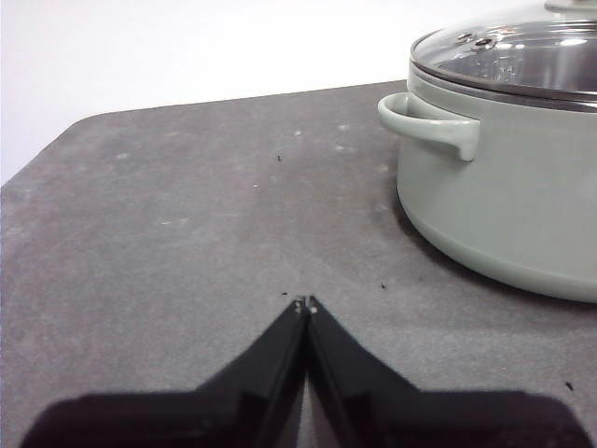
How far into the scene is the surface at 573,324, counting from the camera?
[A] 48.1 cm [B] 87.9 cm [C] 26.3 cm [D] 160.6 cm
[C] 26.3 cm
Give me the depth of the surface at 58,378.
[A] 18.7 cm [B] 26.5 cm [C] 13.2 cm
[B] 26.5 cm
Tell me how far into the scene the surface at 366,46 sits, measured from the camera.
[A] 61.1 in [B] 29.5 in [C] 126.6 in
[B] 29.5 in
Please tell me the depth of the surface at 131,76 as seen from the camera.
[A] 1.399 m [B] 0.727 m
[B] 0.727 m
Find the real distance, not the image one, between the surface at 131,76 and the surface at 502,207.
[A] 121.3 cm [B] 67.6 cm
[B] 67.6 cm
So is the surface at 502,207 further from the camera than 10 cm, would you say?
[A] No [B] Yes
[B] Yes
